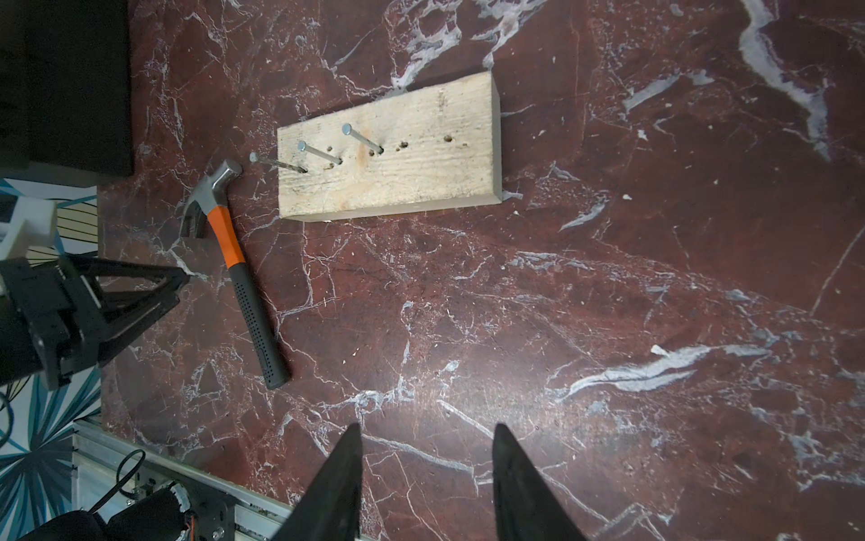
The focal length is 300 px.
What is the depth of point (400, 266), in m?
0.283
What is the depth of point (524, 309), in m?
0.242
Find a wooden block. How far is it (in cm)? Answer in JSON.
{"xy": [437, 173], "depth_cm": 22.6}
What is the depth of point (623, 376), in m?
0.217
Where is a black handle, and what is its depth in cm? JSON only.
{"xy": [275, 370], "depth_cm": 32.9}
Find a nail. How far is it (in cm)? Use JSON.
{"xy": [304, 147], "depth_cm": 24.9}
